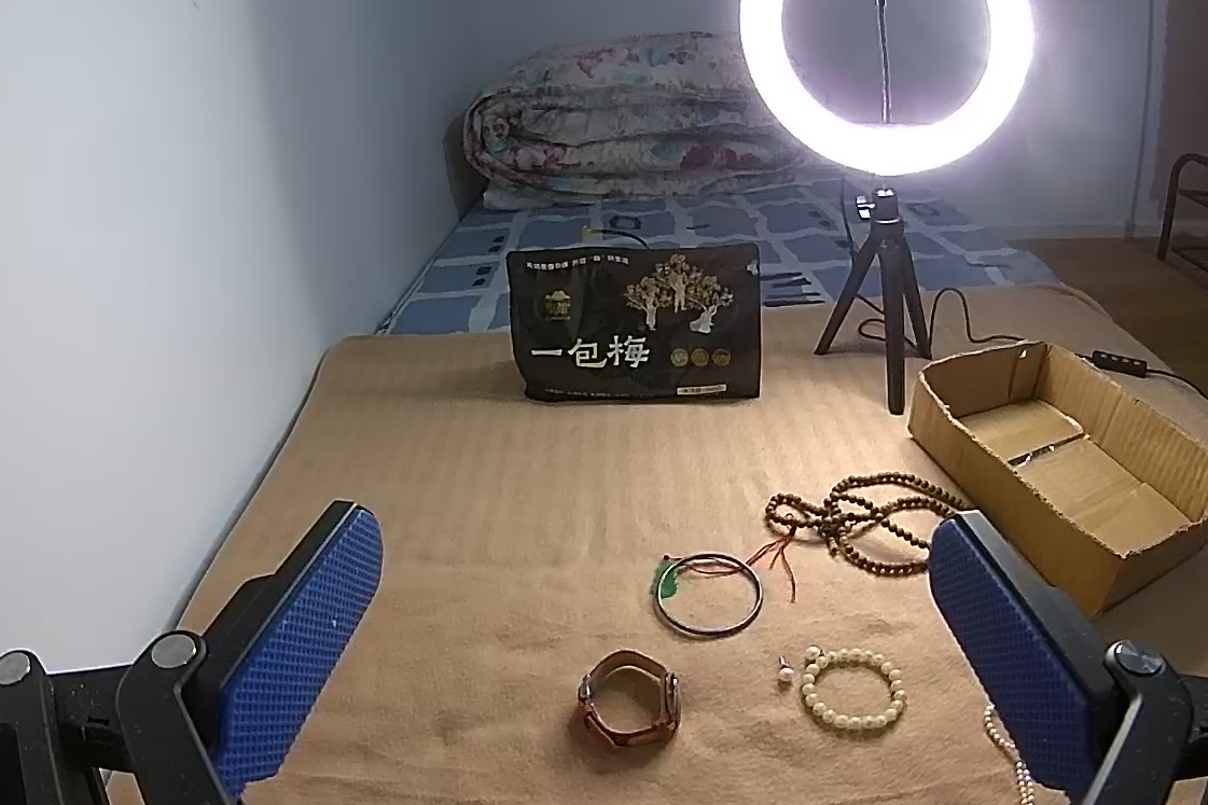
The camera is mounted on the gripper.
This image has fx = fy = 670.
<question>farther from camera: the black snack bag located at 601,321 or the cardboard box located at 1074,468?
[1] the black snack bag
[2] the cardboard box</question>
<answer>[1]</answer>
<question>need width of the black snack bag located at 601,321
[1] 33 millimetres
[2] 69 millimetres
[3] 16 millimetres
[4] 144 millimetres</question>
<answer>[4]</answer>
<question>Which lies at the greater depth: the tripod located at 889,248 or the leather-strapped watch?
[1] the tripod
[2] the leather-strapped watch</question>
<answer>[1]</answer>
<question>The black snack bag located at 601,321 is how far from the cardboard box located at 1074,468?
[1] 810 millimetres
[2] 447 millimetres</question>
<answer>[2]</answer>
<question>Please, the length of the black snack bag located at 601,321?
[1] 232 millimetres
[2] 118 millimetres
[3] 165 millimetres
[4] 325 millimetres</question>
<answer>[1]</answer>
